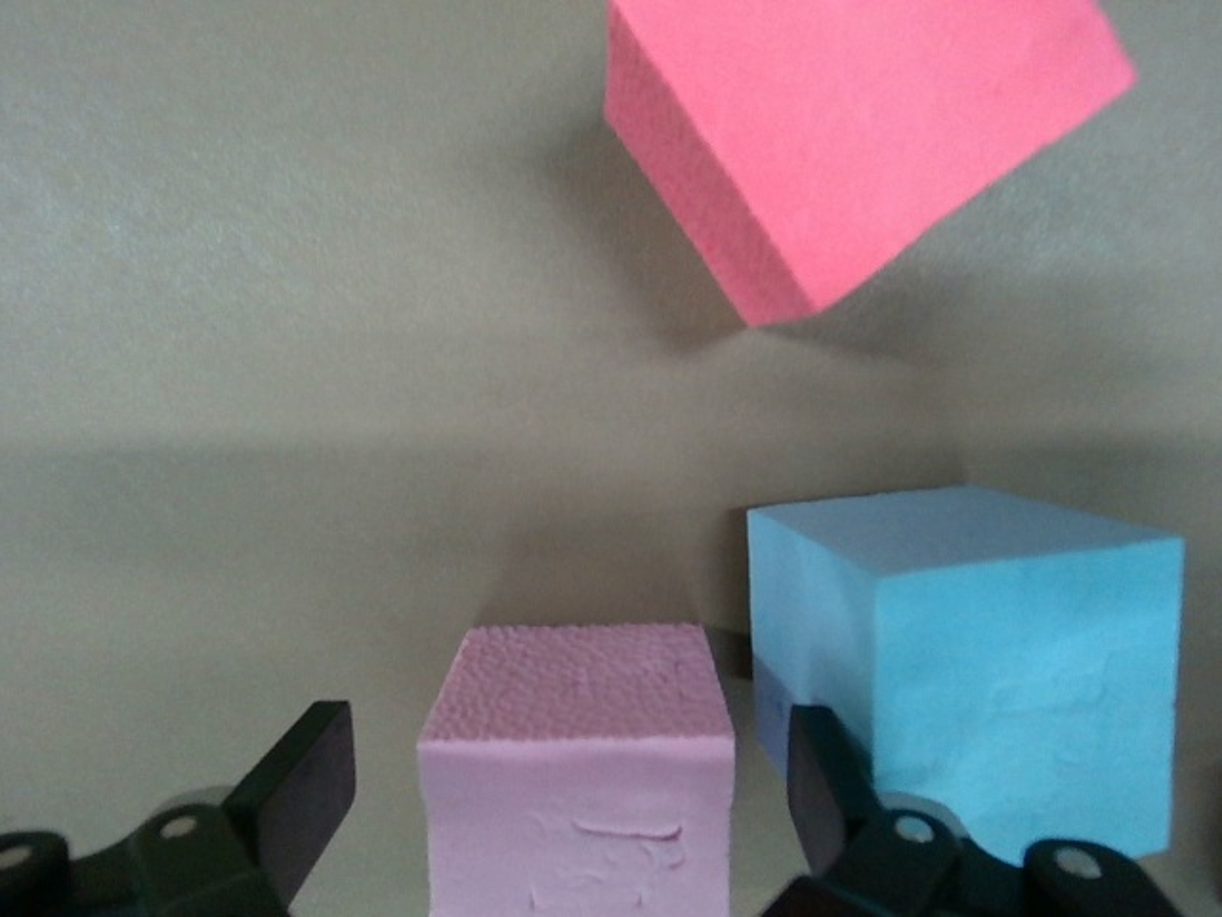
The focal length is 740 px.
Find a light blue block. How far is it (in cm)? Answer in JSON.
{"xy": [986, 635], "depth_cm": 12.6}
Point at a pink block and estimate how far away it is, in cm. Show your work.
Location: (575, 749)
Edges: (421, 770), (732, 770)
Span in the image = 732 - 421 = 311 px
Physical span ≈ 5.6 cm
Distance from the camera = focal length · physical span / span in the image = 740 · 5.6 / 311 = 13.3 cm
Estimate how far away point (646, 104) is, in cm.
13.1
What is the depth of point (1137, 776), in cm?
13.3
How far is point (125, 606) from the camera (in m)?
0.186
